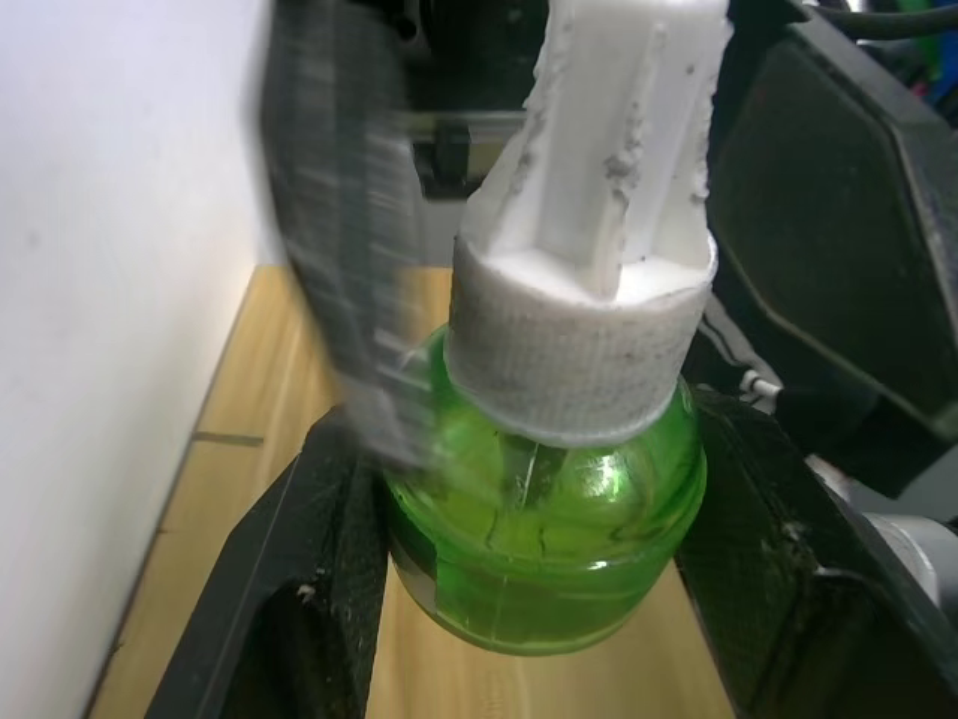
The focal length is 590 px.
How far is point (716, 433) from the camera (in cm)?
7.2
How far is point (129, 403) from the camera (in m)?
0.313
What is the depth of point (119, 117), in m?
0.315
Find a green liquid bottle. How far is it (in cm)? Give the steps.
Position in the image: (530, 545)
Opposite edges: (393, 473), (683, 535)
Apparent size = √((683 - 393)² + (535 - 473)²) = 297 px
Real size ≈ 3.4 cm
Distance = focal length × real size / apparent size = 590 × 3.4 / 297 = 6.8 cm
